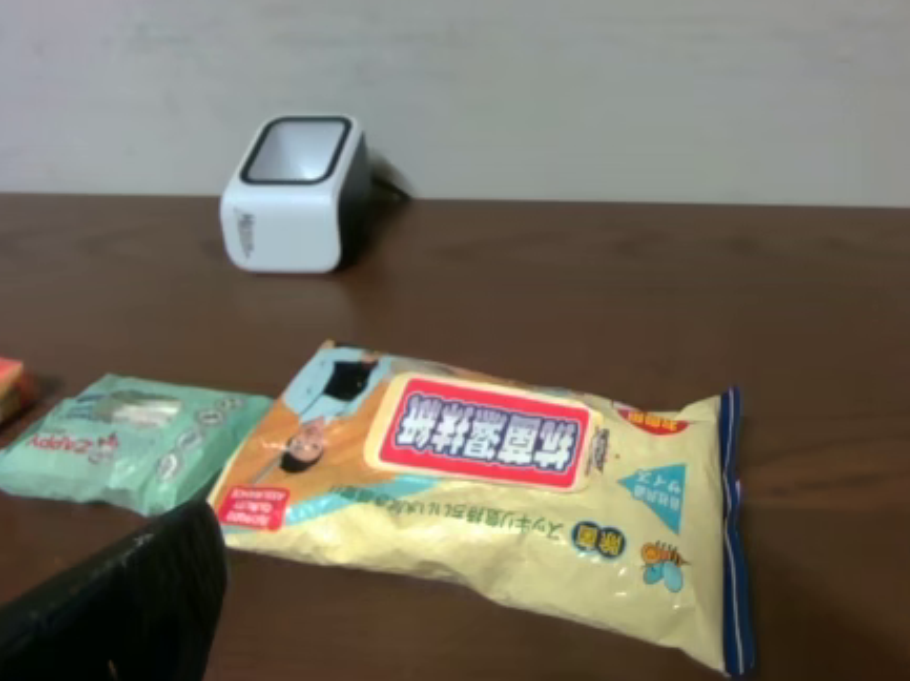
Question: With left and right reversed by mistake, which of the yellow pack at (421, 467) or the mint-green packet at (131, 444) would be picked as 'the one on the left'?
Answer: The yellow pack

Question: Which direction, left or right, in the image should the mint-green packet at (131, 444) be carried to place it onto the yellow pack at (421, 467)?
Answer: Right

